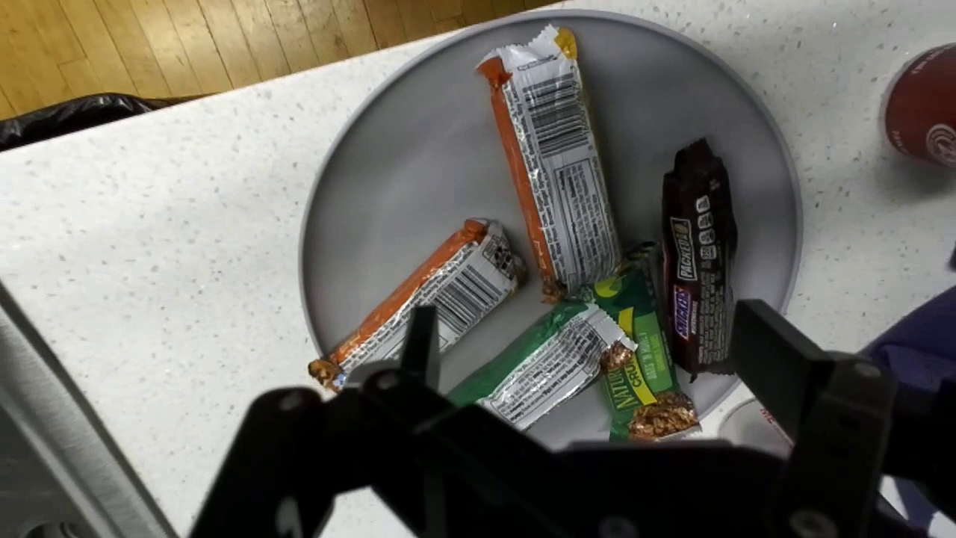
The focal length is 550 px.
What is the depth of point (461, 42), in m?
0.246
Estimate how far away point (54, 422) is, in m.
0.317
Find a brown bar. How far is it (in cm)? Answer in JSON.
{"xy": [697, 262], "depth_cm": 27.2}
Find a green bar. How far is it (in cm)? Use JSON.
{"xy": [539, 366], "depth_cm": 28.2}
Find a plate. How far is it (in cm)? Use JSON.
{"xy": [419, 178], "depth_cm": 27.3}
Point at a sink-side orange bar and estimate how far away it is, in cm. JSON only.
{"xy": [447, 296], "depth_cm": 28.0}
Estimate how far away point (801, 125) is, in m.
0.279
